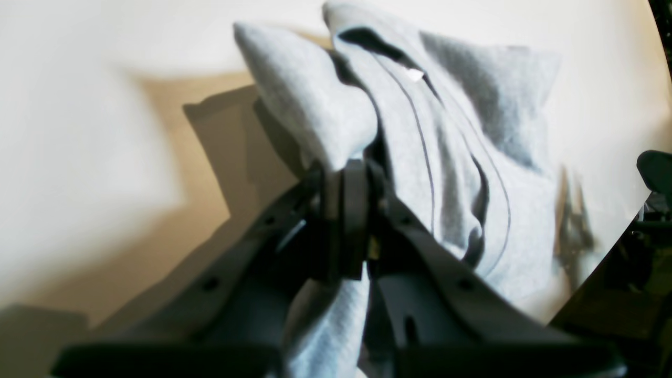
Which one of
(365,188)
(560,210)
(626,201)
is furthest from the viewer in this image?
(626,201)

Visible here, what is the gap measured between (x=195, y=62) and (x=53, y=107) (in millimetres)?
57

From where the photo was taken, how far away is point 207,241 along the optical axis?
0.133m

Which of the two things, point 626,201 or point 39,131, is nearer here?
point 39,131

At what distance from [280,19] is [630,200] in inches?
22.66

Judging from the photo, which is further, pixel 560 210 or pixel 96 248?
pixel 560 210

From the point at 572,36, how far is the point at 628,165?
0.237 metres

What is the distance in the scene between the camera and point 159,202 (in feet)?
0.409

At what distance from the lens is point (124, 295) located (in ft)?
0.383

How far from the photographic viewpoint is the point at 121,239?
117 millimetres

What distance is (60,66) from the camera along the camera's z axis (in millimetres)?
110

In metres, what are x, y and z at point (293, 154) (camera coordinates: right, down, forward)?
(-0.026, -0.021, 0.158)

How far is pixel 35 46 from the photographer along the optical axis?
0.106m

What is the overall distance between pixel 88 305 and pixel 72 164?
5.6cm

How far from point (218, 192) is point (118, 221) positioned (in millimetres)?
40

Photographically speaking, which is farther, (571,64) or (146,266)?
(571,64)

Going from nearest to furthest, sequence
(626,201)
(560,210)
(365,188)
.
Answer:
(365,188), (560,210), (626,201)

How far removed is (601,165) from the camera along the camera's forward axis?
38.5 cm

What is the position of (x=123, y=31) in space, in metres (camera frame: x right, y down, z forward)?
(-0.094, -0.069, 0.121)

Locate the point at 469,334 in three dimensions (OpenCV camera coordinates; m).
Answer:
(0.024, 0.026, 0.052)

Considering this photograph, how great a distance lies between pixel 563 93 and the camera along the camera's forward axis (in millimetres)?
337

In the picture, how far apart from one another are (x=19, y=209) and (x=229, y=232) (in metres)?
0.074

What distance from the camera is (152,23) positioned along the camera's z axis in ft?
0.417
